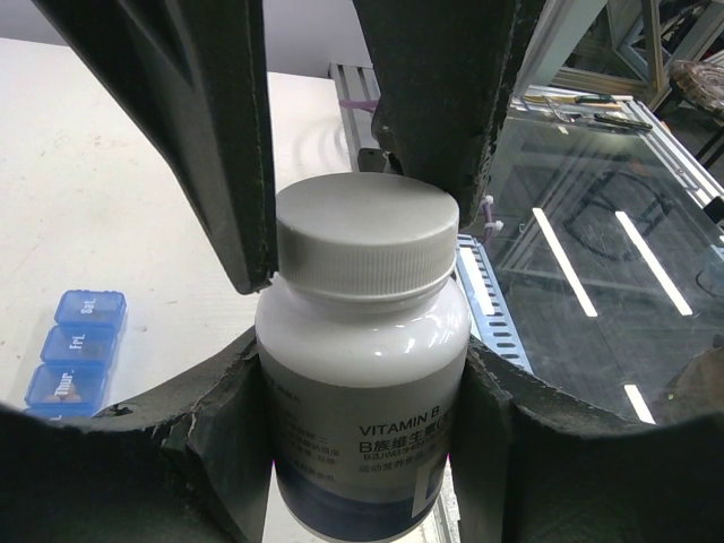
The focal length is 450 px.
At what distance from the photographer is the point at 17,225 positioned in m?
0.359

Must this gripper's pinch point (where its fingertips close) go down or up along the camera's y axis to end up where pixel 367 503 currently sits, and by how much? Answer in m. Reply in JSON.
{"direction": "down", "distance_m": 0.036}

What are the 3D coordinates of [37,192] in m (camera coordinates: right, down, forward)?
(-0.284, -0.073, 0.384)

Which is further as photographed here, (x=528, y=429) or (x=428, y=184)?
(x=428, y=184)

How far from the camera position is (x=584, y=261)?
19.17 inches

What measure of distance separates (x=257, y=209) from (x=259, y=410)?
2.35 inches

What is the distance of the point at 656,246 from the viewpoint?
1.762ft

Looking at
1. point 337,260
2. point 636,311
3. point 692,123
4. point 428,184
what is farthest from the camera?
point 692,123

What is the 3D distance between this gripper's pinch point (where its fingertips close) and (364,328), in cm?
6.4

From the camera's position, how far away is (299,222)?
81 millimetres

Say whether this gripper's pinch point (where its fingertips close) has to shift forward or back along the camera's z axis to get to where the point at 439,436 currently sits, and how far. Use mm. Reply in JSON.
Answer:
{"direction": "back", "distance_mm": 45}

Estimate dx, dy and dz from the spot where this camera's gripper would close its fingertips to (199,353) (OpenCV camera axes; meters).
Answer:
(-0.120, 0.039, 0.175)

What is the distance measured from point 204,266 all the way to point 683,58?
2782 millimetres

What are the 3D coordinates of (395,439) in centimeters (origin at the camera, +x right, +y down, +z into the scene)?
(0.7, 3.5, 9.5)

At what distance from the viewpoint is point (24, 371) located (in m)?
0.290

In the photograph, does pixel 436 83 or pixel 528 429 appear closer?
pixel 528 429

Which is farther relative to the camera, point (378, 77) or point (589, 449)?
point (378, 77)

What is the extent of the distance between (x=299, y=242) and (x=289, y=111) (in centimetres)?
51.0

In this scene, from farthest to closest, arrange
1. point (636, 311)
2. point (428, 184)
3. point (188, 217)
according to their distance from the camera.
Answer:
point (636, 311) > point (188, 217) > point (428, 184)

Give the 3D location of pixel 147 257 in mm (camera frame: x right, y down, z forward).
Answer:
(-179, -15, 367)

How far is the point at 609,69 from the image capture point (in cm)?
259.6

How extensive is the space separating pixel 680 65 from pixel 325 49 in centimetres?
144.0

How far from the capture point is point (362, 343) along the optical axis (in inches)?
3.36

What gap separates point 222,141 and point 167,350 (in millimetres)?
296

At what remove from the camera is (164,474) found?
0.060m

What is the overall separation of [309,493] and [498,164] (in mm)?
540

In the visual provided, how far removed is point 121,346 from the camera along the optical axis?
31.5 cm
